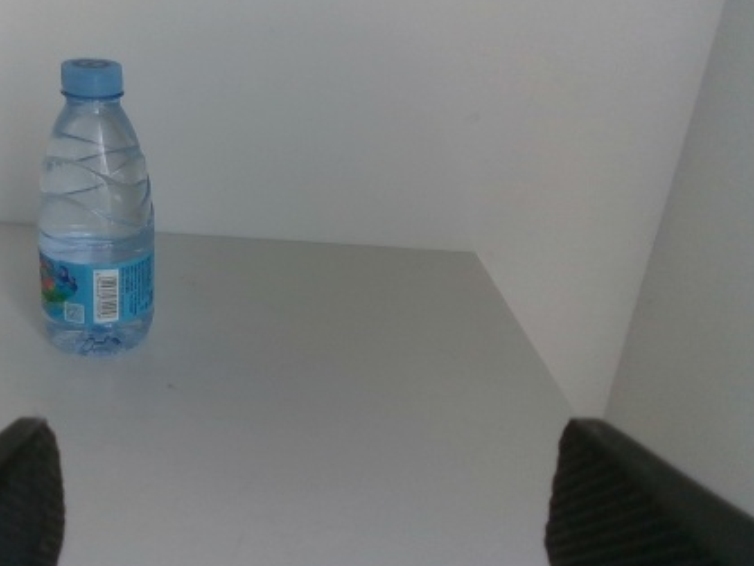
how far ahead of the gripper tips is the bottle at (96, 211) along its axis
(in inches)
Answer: 13.4in
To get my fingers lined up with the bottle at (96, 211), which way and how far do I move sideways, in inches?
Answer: left: 4.2in
